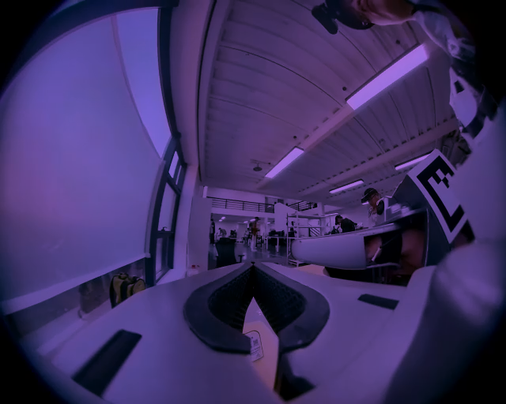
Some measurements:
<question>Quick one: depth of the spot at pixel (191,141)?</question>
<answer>roughly 5.8 feet</answer>
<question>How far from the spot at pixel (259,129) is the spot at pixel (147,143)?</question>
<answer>roughly 5.5 feet</answer>
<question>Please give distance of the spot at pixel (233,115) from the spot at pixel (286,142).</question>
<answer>roughly 3.7 feet</answer>
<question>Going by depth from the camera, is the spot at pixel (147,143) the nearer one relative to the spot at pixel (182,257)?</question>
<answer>yes</answer>
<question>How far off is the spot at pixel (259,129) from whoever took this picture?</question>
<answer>roughly 6.2 feet</answer>
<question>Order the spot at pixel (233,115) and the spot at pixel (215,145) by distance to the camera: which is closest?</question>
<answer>the spot at pixel (233,115)</answer>
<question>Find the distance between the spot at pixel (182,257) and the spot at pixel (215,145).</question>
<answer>roughly 7.6 feet</answer>
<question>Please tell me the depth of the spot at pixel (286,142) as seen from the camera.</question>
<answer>roughly 7.1 feet</answer>
